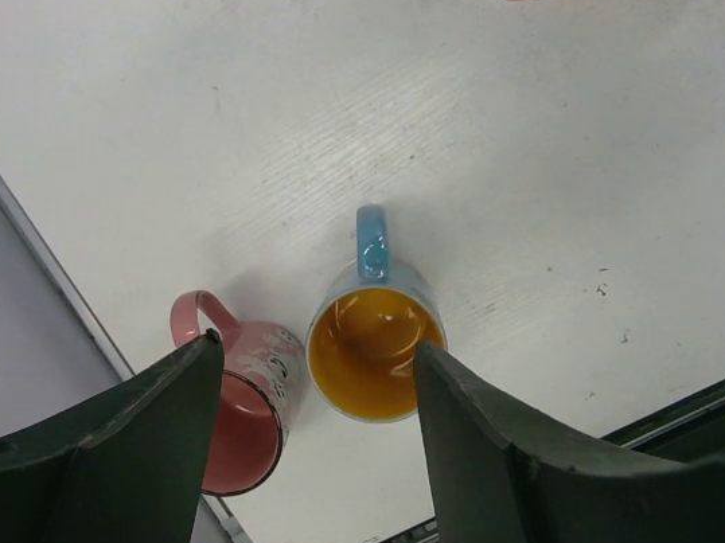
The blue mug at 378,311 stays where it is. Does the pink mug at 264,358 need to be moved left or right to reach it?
right
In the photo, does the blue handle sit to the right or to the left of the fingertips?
right
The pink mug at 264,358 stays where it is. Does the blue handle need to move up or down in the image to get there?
down
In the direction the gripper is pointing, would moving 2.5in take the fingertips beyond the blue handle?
no
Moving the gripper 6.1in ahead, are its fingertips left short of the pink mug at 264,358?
no
